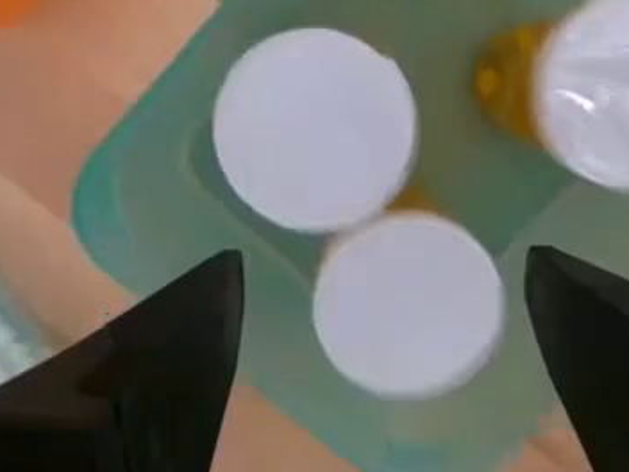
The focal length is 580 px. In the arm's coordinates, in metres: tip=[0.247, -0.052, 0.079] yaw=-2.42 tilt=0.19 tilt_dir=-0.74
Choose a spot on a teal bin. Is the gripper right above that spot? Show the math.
Teal bin: pixel (133, 197)
Where the gripper would land: (385, 239)
Error right in the image ≈ -0.083 m
Error up in the image ≈ -0.004 m
Image right, in the arm's axes = (cos(yaw), sin(yaw)) = (cos(-2.42), sin(-2.42)) = (-0.751, -0.661)
Image up, in the arm's axes = (-sin(yaw), cos(yaw)) = (0.661, -0.751)
Move = error right × image right + error up × image up = -0.083 × (-0.751, -0.661) + (-0.004) × (0.661, -0.751) = (0.060, 0.058) m
Target = tip + move = (0.247, -0.052) + (0.060, 0.058) = (0.307, 0.006) m
Length of the move = √(0.060² + 0.058²) = 0.083 m
Lined up (within 0.02 m)? 0.083 ≥ 0.02, so no
